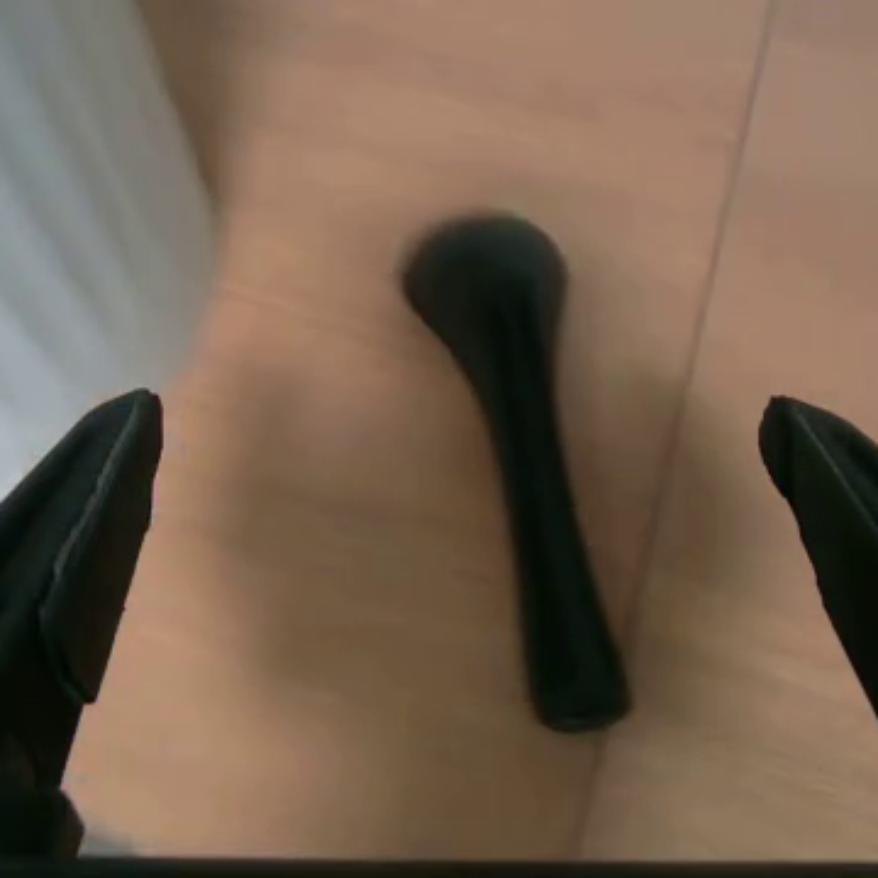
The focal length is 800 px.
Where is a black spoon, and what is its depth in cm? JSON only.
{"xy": [515, 464], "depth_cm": 19.4}
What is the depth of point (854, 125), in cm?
26.8
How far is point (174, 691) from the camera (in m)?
0.179
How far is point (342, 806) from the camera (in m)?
0.167
